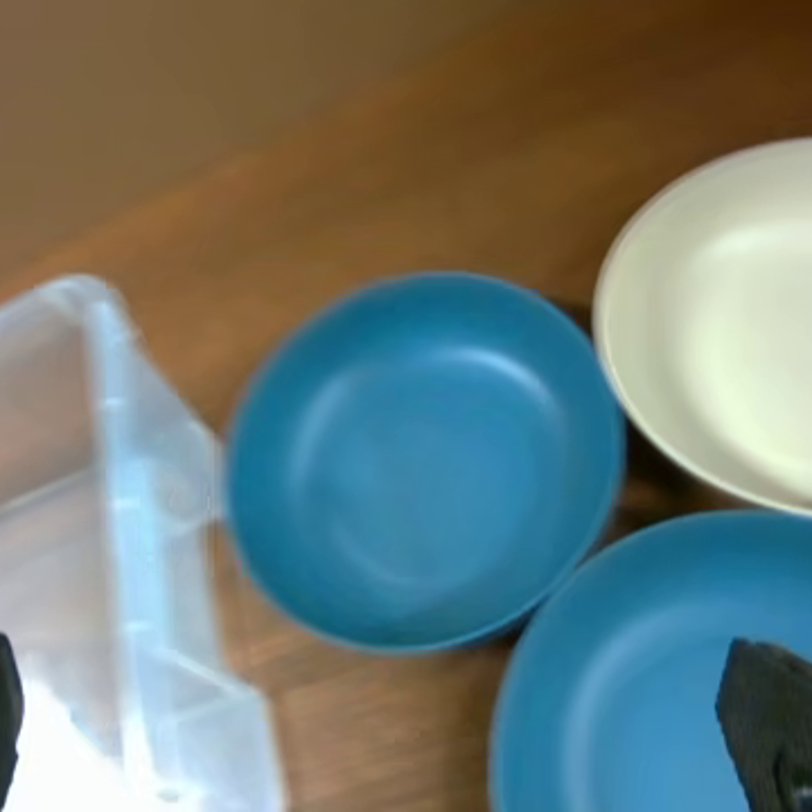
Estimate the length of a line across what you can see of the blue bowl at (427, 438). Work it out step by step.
True size ≈ 19.8 cm
Opposite edges: (280, 605), (567, 318)
Apparent size = √((567 - 280)² + (605 - 318)²) = 406 px
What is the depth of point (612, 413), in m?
0.34
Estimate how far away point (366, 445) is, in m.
0.42
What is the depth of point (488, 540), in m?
0.37
